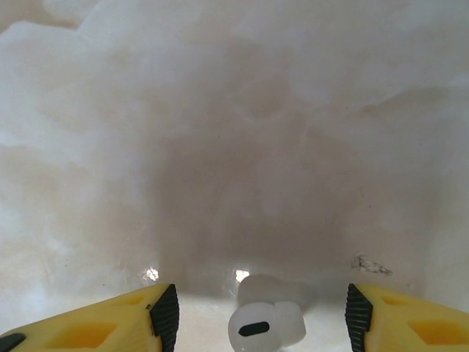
Operator: Along the tool's up/down axis, how far is the white earbud from the gripper's pointing line, in centimetres? Roughly is fine.
Robot: 1 cm down
